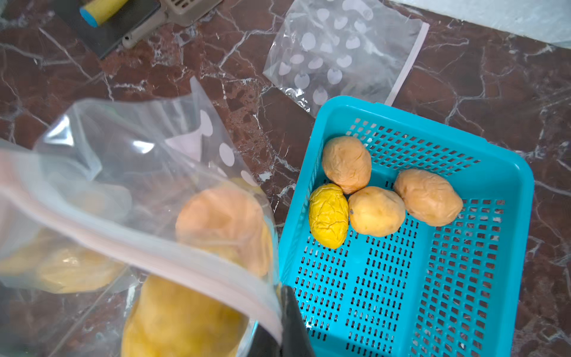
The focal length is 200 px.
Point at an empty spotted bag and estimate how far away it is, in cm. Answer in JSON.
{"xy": [339, 51], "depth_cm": 35.0}
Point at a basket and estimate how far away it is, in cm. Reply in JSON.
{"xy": [433, 294], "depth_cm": 28.6}
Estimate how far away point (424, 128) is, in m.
0.241
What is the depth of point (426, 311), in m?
0.287
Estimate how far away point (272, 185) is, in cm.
33.4
